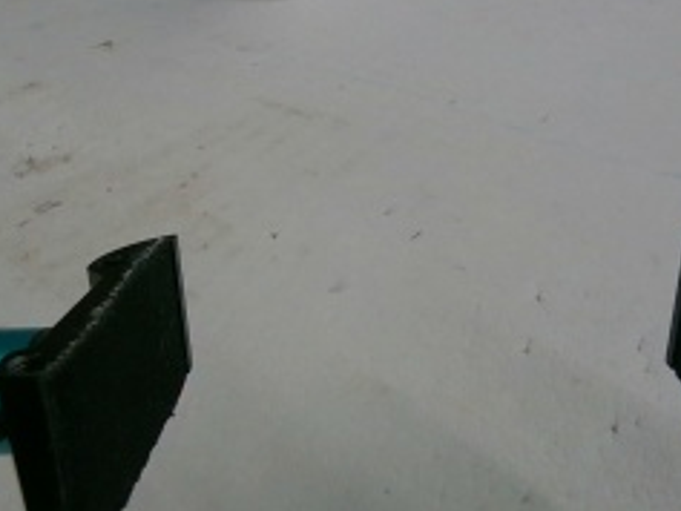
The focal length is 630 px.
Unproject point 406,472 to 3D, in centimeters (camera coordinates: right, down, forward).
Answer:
(1.4, 4.6, 13.4)

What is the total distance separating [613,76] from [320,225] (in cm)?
15.7

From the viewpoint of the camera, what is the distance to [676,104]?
0.24 m

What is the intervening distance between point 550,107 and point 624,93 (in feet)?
0.11

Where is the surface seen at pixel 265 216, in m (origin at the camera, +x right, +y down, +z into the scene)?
(-0.024, -0.013, 0.205)

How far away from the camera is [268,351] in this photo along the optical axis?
0.16 metres

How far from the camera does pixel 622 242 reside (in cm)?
18.4

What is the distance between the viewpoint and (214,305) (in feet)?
0.58

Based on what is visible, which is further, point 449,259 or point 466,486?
point 449,259

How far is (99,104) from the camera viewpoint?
27.5 cm

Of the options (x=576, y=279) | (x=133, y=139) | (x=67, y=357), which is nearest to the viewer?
(x=67, y=357)

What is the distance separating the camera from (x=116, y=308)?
0.257ft

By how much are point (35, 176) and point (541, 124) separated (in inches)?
7.54

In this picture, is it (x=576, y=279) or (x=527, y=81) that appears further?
(x=527, y=81)

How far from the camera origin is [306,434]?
142 mm

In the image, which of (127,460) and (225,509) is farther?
(225,509)

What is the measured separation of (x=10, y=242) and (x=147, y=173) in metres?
0.05

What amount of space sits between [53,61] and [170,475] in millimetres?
252

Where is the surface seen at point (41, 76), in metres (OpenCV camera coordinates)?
(-0.143, -0.086, 0.301)

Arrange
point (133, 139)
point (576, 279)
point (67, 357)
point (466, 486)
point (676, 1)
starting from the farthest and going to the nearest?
point (676, 1) → point (133, 139) → point (576, 279) → point (466, 486) → point (67, 357)

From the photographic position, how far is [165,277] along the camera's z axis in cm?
9.4

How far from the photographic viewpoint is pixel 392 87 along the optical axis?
269 millimetres

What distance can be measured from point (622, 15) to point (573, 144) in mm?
138
